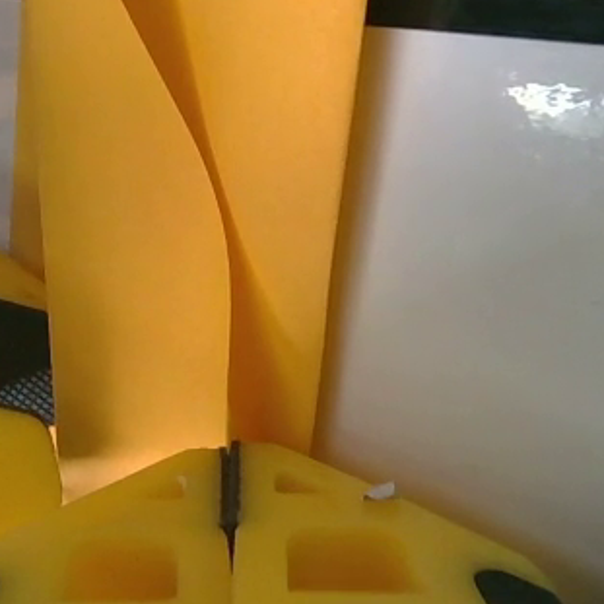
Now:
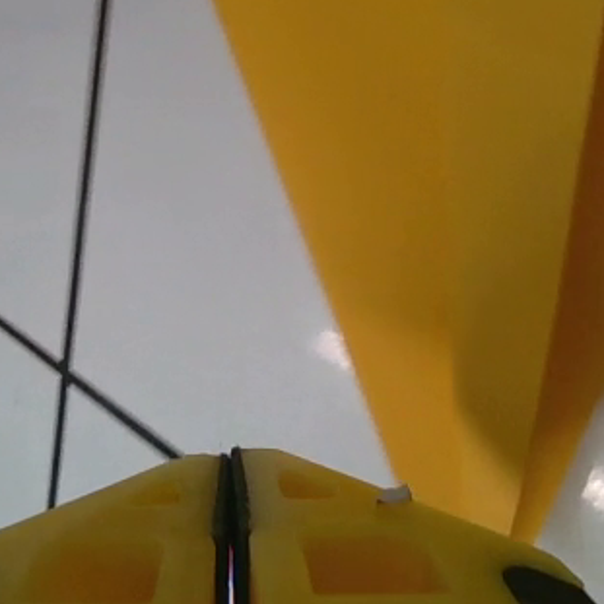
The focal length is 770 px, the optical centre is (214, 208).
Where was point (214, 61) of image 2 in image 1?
hidden
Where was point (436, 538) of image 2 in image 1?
on the gripper
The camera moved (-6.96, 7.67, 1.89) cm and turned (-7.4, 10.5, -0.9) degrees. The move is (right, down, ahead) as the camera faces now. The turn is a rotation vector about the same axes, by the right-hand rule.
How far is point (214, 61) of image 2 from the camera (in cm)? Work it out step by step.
Match in image 1: hidden, so can't triangulate
Estimated depth: about 14.4 cm
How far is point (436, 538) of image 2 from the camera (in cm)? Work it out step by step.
Match in image 1: it moves with the camera, so can't triangulate
Estimated depth: about 6.7 cm
